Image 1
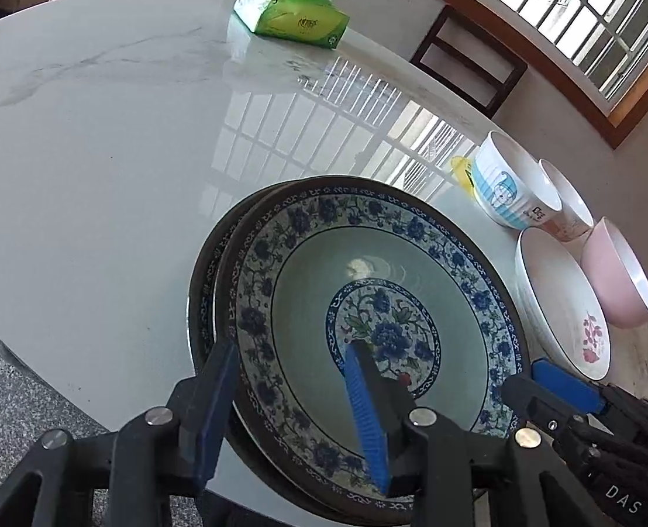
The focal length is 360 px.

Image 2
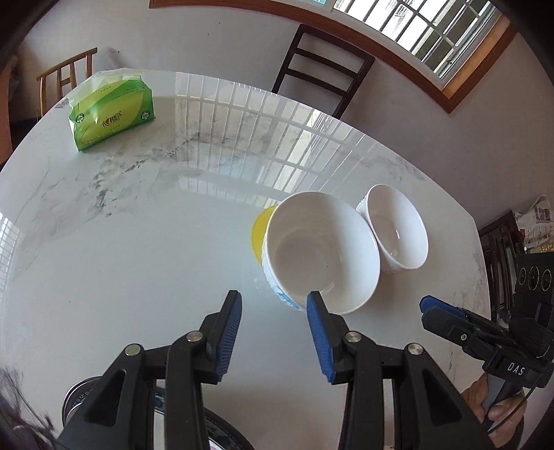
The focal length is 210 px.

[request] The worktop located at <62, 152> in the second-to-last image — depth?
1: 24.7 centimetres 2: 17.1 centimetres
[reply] 2: 17.1 centimetres
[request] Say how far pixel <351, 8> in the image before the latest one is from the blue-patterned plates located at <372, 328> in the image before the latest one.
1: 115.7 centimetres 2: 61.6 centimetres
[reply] 1: 115.7 centimetres
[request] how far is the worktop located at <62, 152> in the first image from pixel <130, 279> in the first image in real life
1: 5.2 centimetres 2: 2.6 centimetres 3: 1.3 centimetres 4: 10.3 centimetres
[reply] 4: 10.3 centimetres
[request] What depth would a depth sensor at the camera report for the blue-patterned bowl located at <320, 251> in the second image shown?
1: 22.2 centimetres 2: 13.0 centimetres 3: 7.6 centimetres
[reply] 1: 22.2 centimetres
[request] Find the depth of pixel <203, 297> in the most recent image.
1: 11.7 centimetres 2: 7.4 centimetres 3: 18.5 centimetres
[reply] 3: 18.5 centimetres
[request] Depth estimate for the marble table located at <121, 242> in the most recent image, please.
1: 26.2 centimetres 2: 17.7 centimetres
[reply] 2: 17.7 centimetres
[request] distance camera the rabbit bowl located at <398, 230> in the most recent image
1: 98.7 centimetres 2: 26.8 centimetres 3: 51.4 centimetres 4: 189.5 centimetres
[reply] 2: 26.8 centimetres
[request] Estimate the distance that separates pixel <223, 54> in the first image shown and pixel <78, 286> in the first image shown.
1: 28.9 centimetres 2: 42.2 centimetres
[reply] 1: 28.9 centimetres
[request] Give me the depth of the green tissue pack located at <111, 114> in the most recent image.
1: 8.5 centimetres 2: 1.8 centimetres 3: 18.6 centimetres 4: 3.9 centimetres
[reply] 3: 18.6 centimetres
